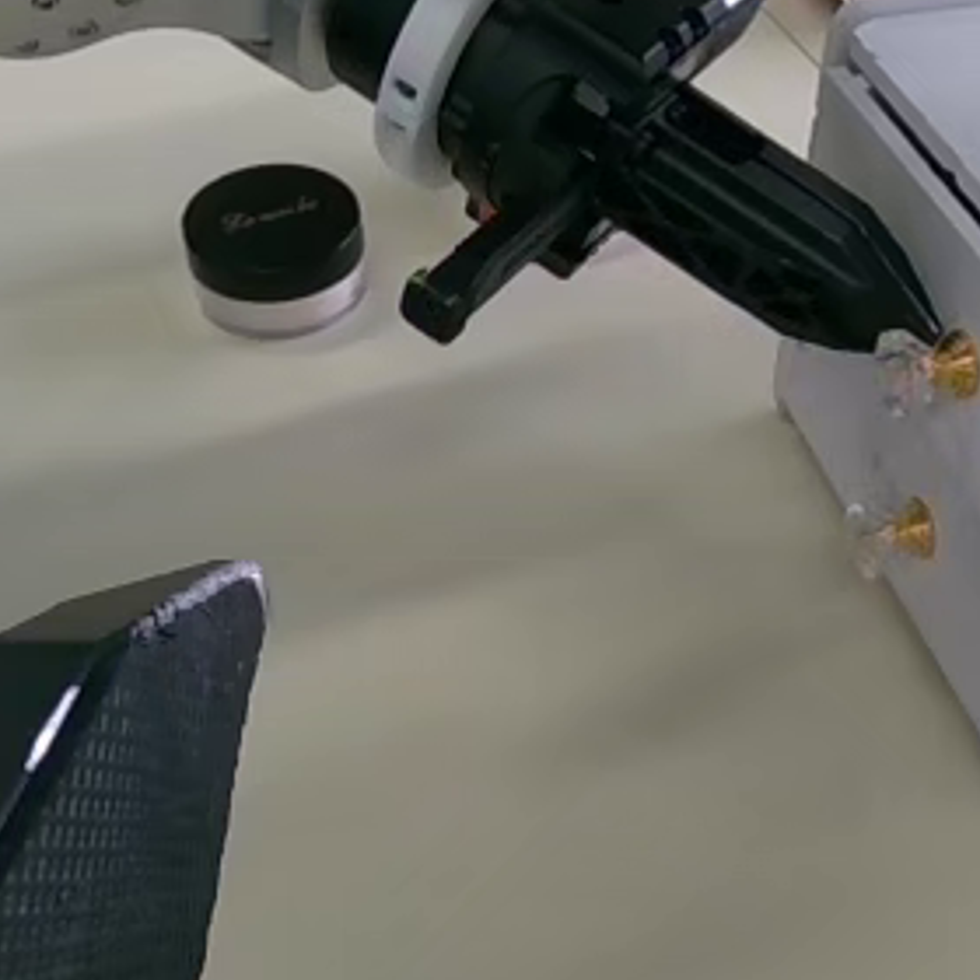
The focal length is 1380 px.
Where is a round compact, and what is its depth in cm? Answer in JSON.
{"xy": [274, 243], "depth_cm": 39.9}
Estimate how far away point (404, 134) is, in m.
0.284
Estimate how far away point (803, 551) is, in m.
0.354
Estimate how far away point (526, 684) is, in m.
0.323
